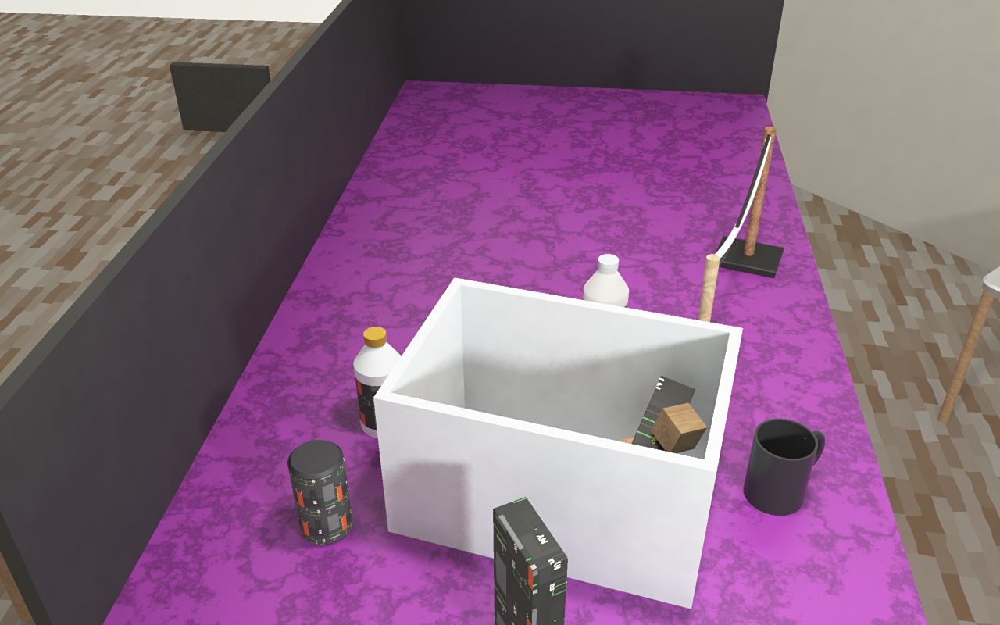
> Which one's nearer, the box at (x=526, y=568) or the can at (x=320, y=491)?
box
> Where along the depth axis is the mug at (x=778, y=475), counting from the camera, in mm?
1130
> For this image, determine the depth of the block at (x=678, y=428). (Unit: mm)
1048
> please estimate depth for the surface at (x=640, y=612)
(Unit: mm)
1049
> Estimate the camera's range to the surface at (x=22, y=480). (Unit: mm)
873
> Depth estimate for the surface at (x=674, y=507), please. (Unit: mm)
972
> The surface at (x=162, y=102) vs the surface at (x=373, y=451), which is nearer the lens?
surface at (x=373, y=451)
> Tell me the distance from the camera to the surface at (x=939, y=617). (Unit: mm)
2017
